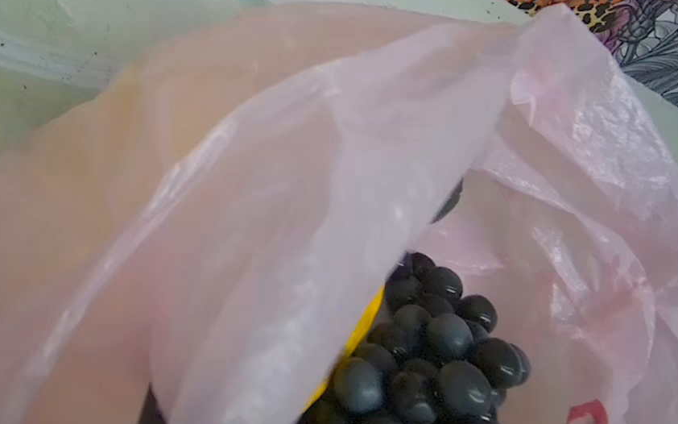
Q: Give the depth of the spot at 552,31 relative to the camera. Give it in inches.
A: Estimated at 11.0 in.
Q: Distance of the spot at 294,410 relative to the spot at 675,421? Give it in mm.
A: Approximately 271 mm.
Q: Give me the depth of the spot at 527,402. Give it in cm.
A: It's about 30.4 cm away.
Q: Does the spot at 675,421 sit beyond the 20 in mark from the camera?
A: nope
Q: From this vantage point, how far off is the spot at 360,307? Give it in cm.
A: 11.3 cm.
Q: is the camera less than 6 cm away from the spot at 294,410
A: nope
